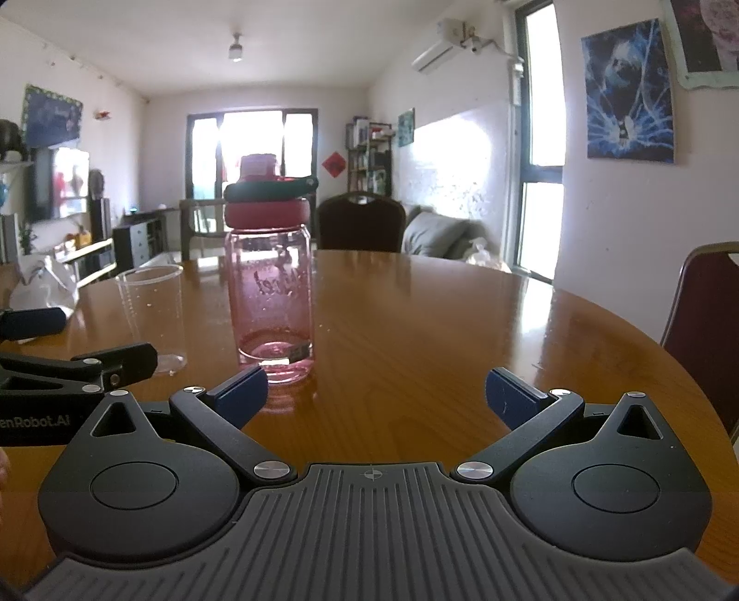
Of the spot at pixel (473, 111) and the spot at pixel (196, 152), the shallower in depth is the spot at pixel (473, 111).
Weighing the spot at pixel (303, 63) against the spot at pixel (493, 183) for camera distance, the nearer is the spot at pixel (493, 183).
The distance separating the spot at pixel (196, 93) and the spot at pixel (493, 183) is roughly 4.3 meters.
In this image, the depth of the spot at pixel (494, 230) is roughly 2.2 meters.
